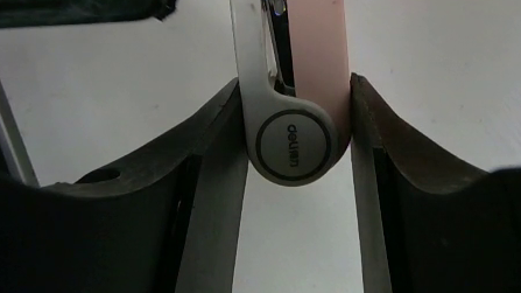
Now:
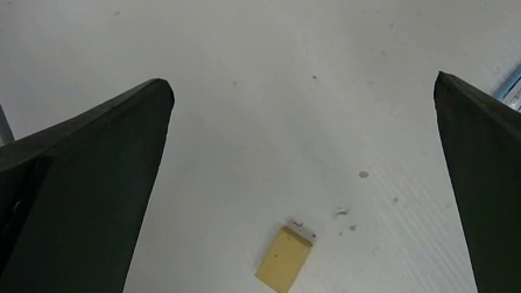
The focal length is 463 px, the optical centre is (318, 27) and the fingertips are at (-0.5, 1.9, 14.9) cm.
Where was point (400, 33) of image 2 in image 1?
[445, 128]
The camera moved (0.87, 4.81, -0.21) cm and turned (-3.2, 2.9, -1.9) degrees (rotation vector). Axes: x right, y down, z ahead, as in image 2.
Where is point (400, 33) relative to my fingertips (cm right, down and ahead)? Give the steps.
In image 1: (445, 128)
Lens distortion: small
Without the rotation = (445, 128) rotated by (3.2, -2.9, 1.9) degrees = (416, 104)
Disparity in y = 104 - 33 = 71 px
Pixels from centre = 104 - 27 = 77 px
Depth = (focal length * move down - pixels from centre * move ahead) / disparity = (463 * 4.81 - 77 * (-0.21)) / 71 = (2227.03 - (-16.17)) / 71 = 2243.2 / 71 = 31.6 cm
Right of the camera = (x - centre x) * depth / focal length = (400 - 318) * 31.6 / 463 = 5.6 cm
Down from the camera = (y - centre y) * depth / focal length = (33 - 27) * 31.6 / 463 = 0.4 cm
From the fingertips = (right, down, depth) - fingertips = (5.6, 0.4, 31.6) - (-0.5, 1.9, 14.9) = (6.1, -1.5, 16.7) cm
Between the fingers? no
